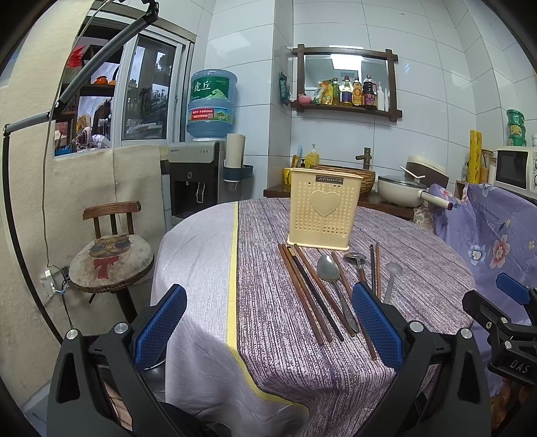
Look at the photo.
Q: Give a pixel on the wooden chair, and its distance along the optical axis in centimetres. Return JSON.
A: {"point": [112, 249], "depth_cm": 54.6}
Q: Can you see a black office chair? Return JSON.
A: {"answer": false}
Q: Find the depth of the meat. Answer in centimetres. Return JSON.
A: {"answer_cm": null}
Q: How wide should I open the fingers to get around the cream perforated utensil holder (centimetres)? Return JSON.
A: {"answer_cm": 13.1}
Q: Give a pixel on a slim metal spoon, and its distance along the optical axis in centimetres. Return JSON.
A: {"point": [393, 271], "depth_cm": 32.2}
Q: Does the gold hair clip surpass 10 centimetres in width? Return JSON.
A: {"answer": null}
